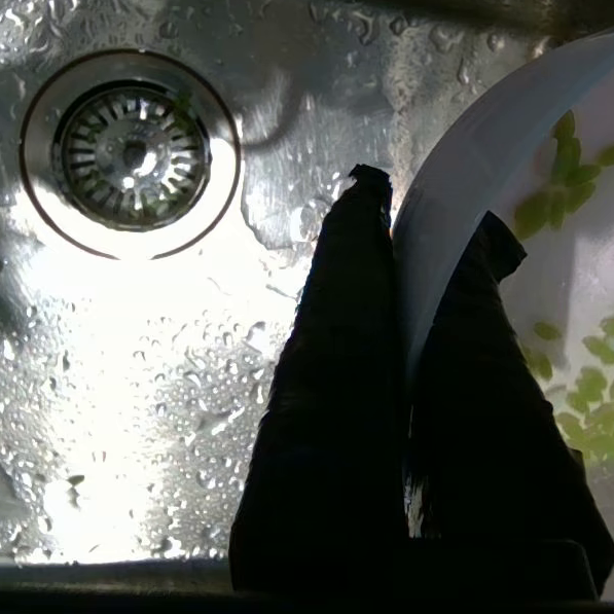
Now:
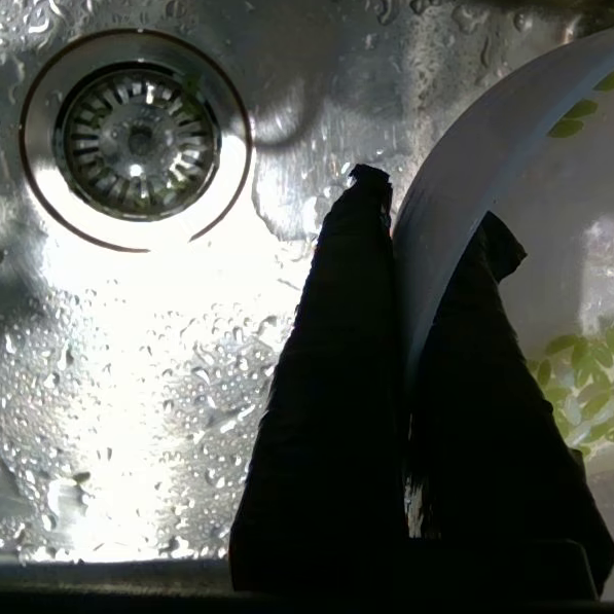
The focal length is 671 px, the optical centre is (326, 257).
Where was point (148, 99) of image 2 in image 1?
[142, 115]
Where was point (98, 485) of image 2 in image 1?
[92, 488]
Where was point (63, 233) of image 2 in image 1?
[60, 243]
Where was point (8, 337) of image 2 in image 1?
[7, 344]
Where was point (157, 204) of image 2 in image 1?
[151, 215]
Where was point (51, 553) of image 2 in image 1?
[47, 555]
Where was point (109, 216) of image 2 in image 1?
[105, 226]
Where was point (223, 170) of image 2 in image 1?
[213, 182]
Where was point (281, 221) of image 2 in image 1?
[269, 231]
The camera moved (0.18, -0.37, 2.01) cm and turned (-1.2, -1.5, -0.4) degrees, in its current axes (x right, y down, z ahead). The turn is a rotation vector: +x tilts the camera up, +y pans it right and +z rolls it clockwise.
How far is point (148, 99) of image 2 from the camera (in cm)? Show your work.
In image 1: (142, 115)
Lens distortion: small
With the camera's turn undone = (142, 115) rotated by (1.2, 1.5, 0.4) degrees = (161, 100)
Shift in x = 161 - 148 = 13 px
Pixels from centre = 161 - 326 = -165 px
Depth = (focal length · move right - pixels from centre · move ahead) / shift = (671 · 0.18 - (-165) · 2.01) / 13 = (120.78 - (-331.65)) / 13 = 452.43 / 13 = 34.8 cm
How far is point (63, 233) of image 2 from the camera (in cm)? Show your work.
In image 1: (60, 243)
Lens distortion: small
With the camera's turn undone = (60, 243) rotated by (1.2, 1.5, 0.4) degrees = (80, 227)
Shift in x = 80 - 63 = 17 px
Pixels from centre = 80 - 326 = -246 px
Depth = (focal length · move right - pixels from centre · move ahead) / shift = (671 · 0.18 - (-246) · 2.01) / 17 = (120.78 - (-494.46)) / 17 = 615.24 / 17 = 36.2 cm
